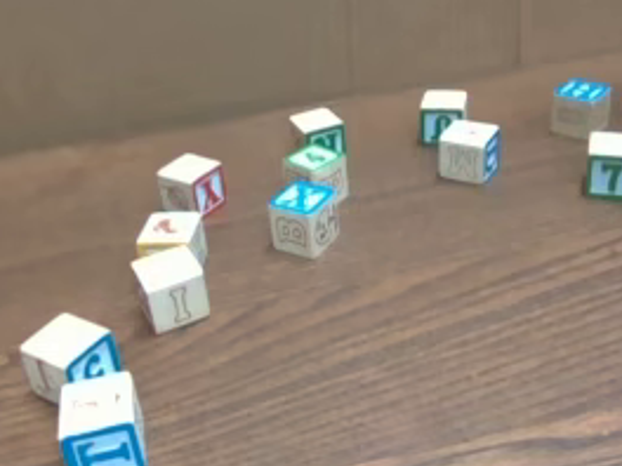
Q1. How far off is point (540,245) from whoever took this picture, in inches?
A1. Approx. 17.0 in.

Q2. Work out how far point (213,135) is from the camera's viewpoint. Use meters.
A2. Approx. 0.600 m.

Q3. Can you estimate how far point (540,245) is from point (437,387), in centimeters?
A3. Approx. 12.7 cm.

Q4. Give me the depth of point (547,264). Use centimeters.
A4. Approx. 41.6 cm.

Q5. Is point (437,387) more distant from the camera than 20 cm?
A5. Yes.

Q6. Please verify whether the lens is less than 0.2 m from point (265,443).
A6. No.

